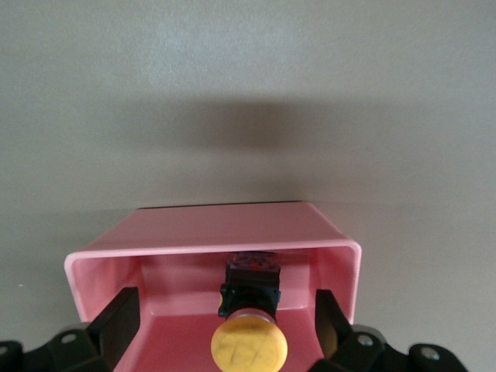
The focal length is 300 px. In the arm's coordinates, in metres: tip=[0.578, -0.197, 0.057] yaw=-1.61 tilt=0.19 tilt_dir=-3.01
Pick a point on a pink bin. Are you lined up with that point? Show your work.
Pink bin: pixel (232, 229)
Where the gripper would land: (230, 296)
Error right in the picture ≈ 0.002 m
Error up in the picture ≈ 0.035 m
Picture right, in the arm's axes = (cos(yaw), sin(yaw)) = (cos(-1.61), sin(-1.61)) = (-0.039, -0.999)
Picture up, in the arm's axes = (-sin(yaw), cos(yaw)) = (0.999, -0.039)
Move = error right × picture right + error up × picture up = 0.002 × (-0.039, -0.999) + 0.035 × (0.999, -0.039) = (0.035, -0.003) m
Goal = tip + move = (0.578, -0.197) + (0.035, -0.003) = (0.613, -0.200) m
Distance to move = √(0.035² + (-0.003)²) = 0.035 m
Lined up (within 0.02 m)? 0.035 ≥ 0.02, so no
